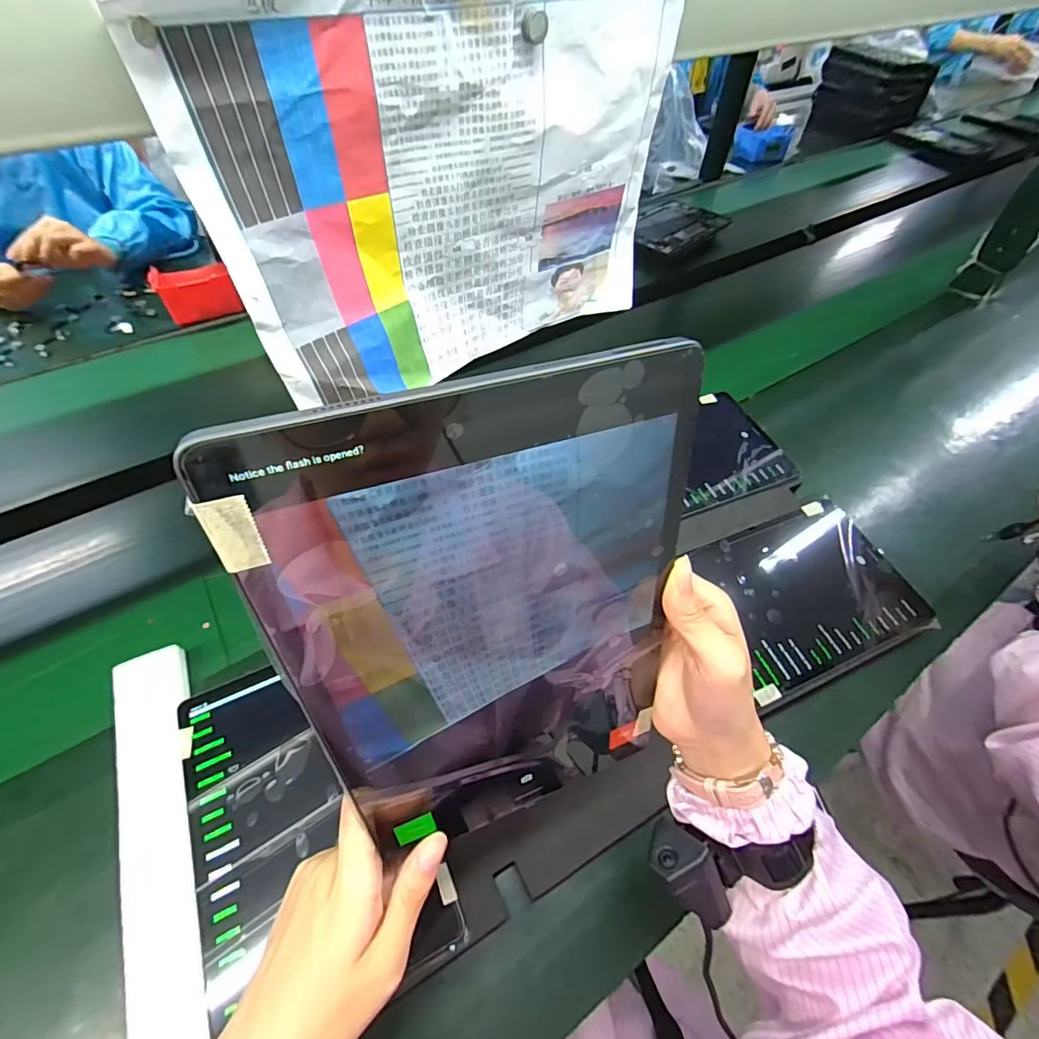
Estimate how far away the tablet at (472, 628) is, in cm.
21.7
